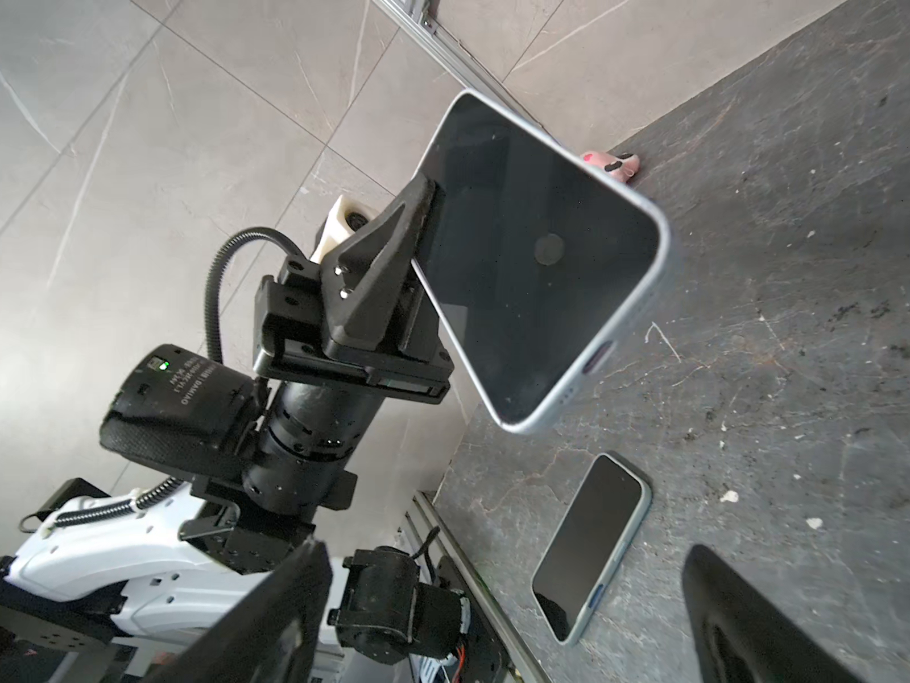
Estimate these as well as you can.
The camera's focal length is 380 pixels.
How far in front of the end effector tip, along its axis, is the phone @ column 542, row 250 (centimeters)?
5.7
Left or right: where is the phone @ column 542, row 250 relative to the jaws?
right
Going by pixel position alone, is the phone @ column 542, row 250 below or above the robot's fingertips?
above
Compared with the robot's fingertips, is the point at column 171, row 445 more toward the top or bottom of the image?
top
